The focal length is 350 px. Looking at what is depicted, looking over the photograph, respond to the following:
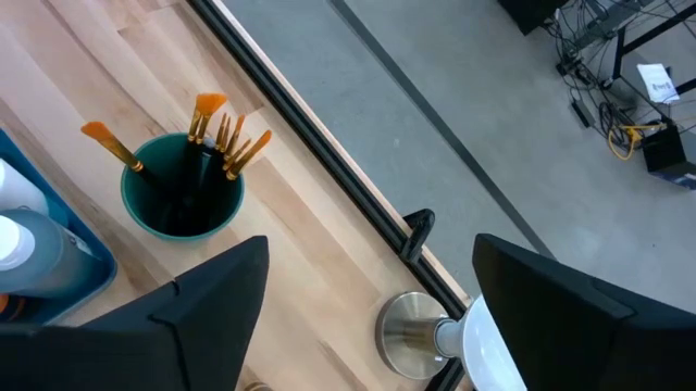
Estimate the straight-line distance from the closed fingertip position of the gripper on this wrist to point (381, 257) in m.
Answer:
0.350

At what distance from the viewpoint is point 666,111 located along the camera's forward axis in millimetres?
2479

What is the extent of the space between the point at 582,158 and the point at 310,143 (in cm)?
224.1

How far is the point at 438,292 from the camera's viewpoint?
450 millimetres

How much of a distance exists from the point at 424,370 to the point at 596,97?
8.895 feet

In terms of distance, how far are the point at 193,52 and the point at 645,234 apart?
2.676 metres

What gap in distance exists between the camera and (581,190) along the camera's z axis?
2031 mm

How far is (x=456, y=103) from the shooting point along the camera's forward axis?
6.079 feet

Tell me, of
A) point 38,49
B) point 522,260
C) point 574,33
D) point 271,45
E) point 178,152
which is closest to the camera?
point 522,260

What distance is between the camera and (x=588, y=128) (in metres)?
2.259

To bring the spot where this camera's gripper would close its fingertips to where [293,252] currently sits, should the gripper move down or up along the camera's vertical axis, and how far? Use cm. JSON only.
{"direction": "down", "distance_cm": 5.1}

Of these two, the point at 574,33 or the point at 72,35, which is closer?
the point at 72,35

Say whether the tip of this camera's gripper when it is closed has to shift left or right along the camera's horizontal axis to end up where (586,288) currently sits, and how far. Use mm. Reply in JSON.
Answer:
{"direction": "right", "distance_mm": 37}

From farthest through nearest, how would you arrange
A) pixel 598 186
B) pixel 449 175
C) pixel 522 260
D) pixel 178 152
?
pixel 598 186
pixel 449 175
pixel 178 152
pixel 522 260

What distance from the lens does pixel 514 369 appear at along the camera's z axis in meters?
0.283

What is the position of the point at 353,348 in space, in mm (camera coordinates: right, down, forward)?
(8, 177, 403)

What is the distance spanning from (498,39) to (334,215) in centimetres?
220.7

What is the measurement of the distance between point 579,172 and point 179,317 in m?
2.465

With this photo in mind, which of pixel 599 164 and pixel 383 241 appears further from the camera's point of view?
pixel 599 164

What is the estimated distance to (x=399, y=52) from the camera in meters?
1.808

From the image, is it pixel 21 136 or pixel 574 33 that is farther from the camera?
pixel 574 33

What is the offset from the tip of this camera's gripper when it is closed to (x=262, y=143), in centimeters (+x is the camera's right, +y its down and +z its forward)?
(-7.2, -5.4, 15.0)

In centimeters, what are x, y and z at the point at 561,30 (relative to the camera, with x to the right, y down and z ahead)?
(146.1, -109.8, 237.9)

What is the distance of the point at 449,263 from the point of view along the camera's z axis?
1.520m

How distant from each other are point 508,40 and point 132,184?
97.24 inches

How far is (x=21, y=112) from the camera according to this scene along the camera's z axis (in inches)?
13.57

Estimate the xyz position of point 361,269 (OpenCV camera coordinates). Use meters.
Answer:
(0.018, 0.095, 0.435)
